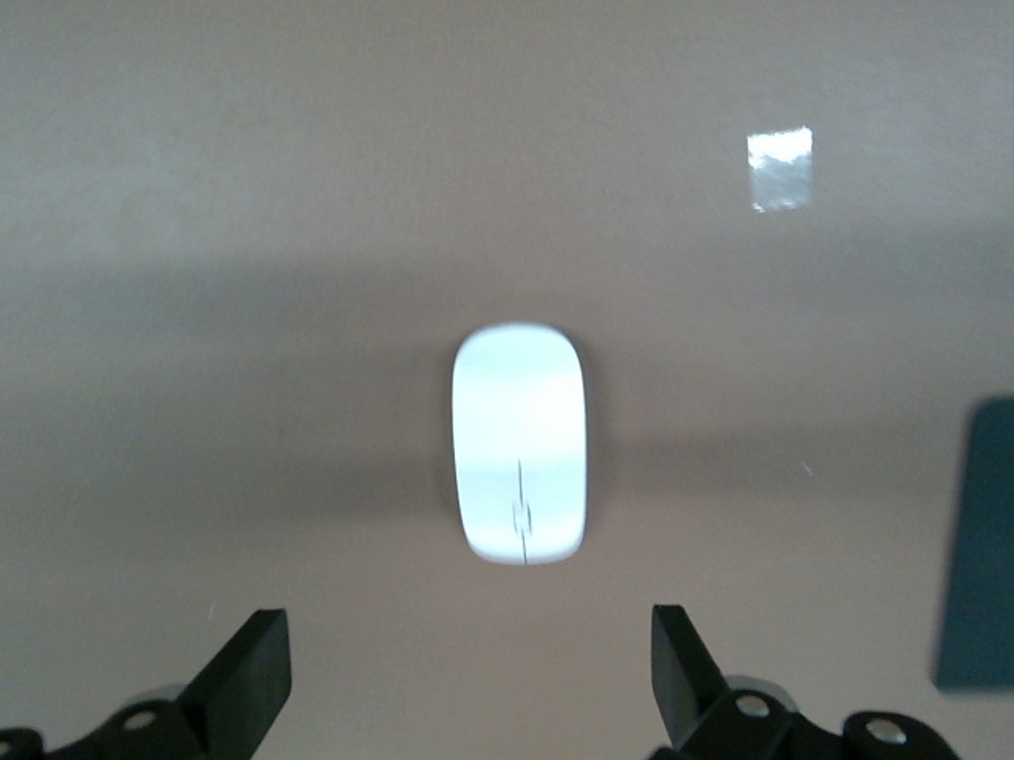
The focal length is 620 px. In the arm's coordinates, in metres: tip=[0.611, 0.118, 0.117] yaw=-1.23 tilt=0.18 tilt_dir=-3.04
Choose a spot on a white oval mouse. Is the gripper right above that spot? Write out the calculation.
White oval mouse: pixel (518, 383)
Spot straight below the gripper: (500, 458)
Error right in the image ≈ 0.009 m
Error up in the image ≈ 0.033 m
Image right, in the arm's axes = (cos(yaw), sin(yaw)) = (cos(-1.23), sin(-1.23)) = (0.334, -0.942)
Image up, in the arm's axes = (-sin(yaw), cos(yaw)) = (0.942, 0.334)
Move = error right × image right + error up × image up = 0.009 × (0.334, -0.942) + 0.033 × (0.942, 0.334) = (0.034, 0.003) m
New position = tip + move = (0.611, 0.118) + (0.034, 0.003) = (0.645, 0.121) m
Length of the move = √(0.034² + 0.003²) = 0.034 m
Lined up (within 0.02 m)? 0.034 ≥ 0.02, so no
